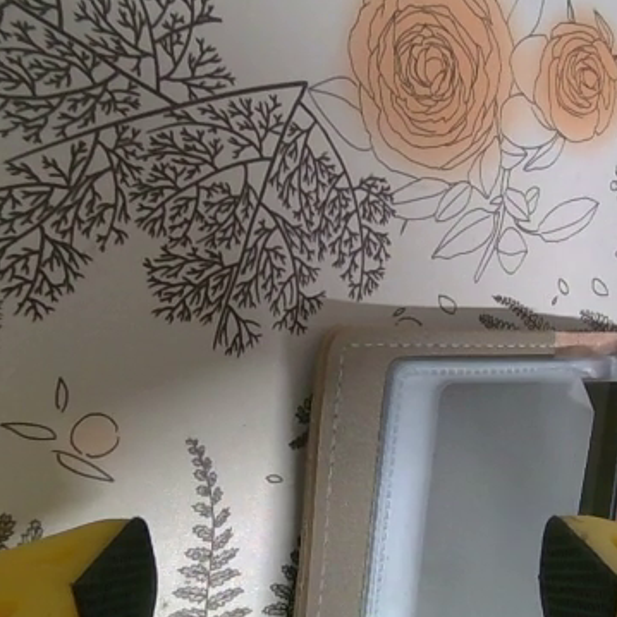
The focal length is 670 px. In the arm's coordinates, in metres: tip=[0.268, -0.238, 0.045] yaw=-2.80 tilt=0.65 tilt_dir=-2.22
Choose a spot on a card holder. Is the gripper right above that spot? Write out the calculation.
Card holder: pixel (452, 440)
Where the gripper would land: (253, 481)
Gap right in the image ≈ 0.037 m
Gap up in the image ≈ 0.004 m
Image right, in the arm's axes = (cos(yaw), sin(yaw)) = (cos(-2.80), sin(-2.80)) = (-0.942, -0.335)
Image up, in the arm's axes = (-sin(yaw), cos(yaw)) = (0.335, -0.942)
Move = gap right · image right + gap up · image up = 0.037 · (-0.942, -0.335) + 0.004 · (0.335, -0.942) = (-0.034, -0.016) m
Target = tip + move = (0.268, -0.238) + (-0.034, -0.016) = (0.234, -0.254) m
Length of the move = √((-0.034)² + (-0.016)²) = 0.038 m
Lined up (within 0.02 m)? 0.038 ≥ 0.02, so no
